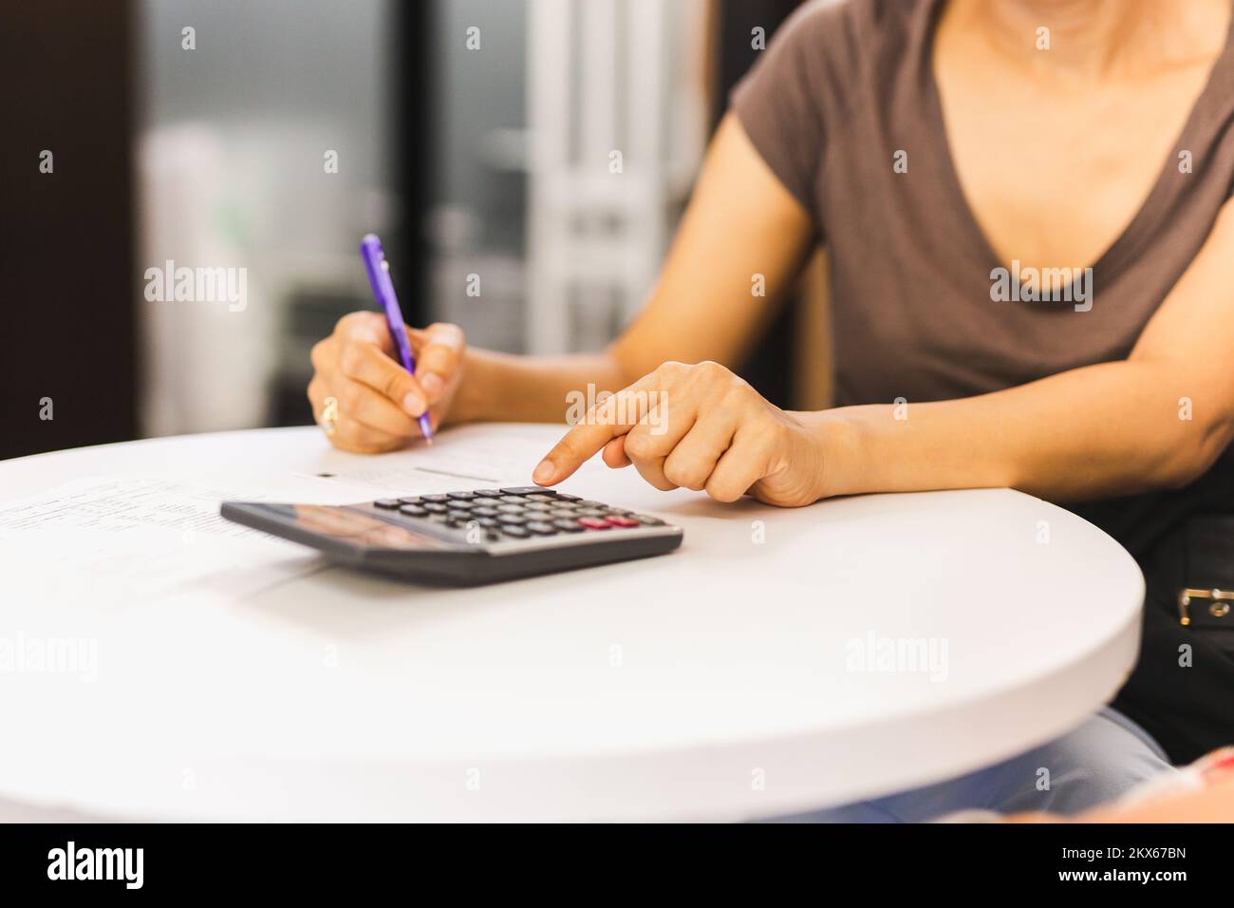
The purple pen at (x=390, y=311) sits 89.4 centimetres from the camera.
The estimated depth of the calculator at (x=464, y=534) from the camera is 63.4 centimetres.
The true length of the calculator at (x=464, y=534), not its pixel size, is 18.0 centimetres.
